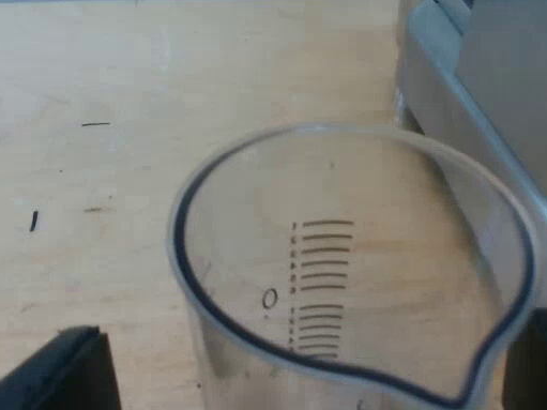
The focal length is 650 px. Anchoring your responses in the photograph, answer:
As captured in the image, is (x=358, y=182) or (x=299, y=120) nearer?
(x=358, y=182)

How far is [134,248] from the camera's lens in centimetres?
25.0

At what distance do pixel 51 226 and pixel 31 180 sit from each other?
0.106 feet

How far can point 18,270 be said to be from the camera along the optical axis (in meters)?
0.240

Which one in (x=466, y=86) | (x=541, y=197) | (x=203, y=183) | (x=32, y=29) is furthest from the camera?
(x=32, y=29)

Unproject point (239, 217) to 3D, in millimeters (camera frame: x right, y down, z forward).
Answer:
(-6, 2, 112)

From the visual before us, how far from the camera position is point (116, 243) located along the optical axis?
252 millimetres

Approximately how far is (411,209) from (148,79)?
0.823 ft

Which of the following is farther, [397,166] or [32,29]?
[32,29]

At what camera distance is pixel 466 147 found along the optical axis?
0.804 feet

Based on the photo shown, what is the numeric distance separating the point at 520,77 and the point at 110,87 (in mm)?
209

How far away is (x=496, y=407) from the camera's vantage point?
7.89 inches

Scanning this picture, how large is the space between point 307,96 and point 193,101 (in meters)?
0.059

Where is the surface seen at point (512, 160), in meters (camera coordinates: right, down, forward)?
(0.080, -0.015, 0.215)

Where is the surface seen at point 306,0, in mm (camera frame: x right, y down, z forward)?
(22, -135, 433)

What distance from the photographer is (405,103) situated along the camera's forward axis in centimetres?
31.5

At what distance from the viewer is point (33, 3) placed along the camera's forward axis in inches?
16.17

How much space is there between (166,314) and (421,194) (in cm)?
13.0

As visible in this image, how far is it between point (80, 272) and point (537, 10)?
0.583 ft

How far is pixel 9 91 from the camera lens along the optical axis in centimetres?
33.3

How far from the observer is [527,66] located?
0.676 feet

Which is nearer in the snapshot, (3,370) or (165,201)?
(3,370)

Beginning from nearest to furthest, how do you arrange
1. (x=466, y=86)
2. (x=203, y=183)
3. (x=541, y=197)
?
1. (x=203, y=183)
2. (x=541, y=197)
3. (x=466, y=86)
